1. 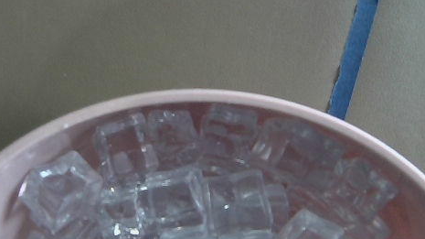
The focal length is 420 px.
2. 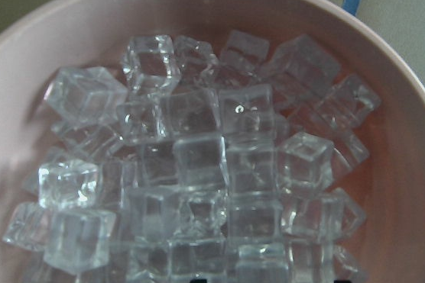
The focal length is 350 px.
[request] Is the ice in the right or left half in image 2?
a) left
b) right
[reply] a) left
